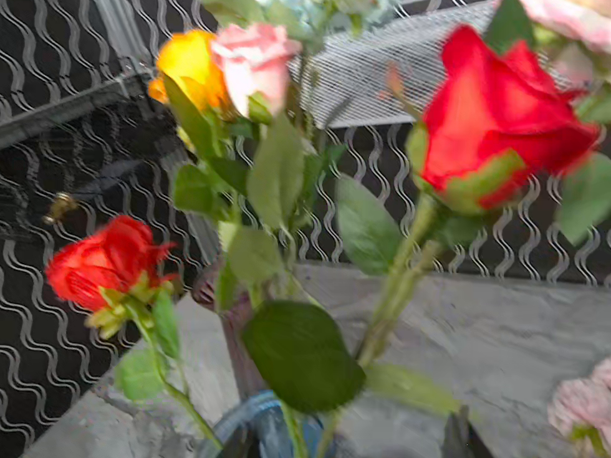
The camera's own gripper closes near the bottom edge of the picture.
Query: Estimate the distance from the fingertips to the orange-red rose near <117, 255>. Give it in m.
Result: 0.263
